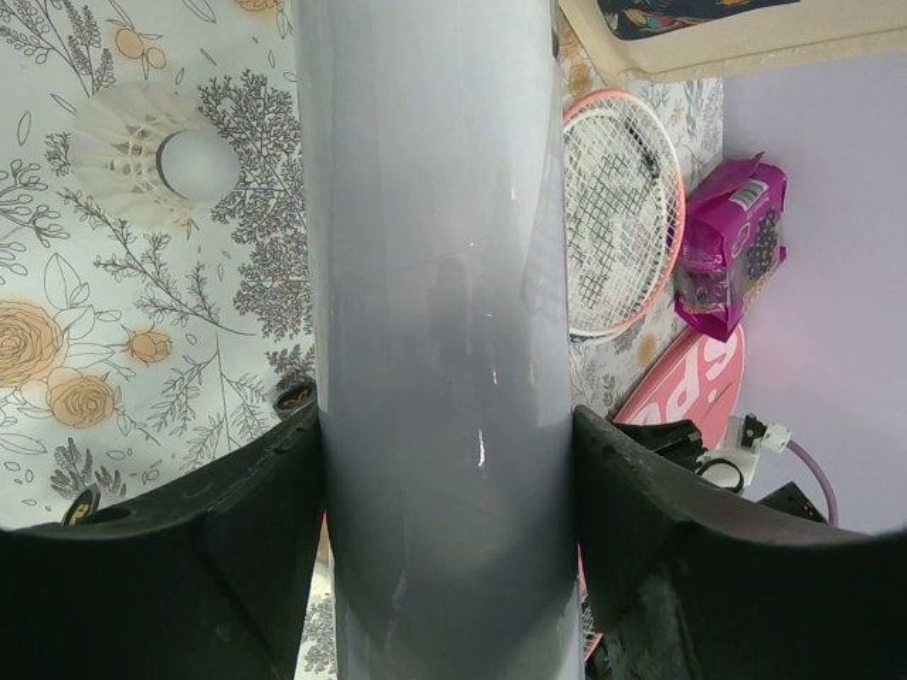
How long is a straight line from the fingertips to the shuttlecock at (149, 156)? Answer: 0.207 m.
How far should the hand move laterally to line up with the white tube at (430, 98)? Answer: 0.003 m to the left.
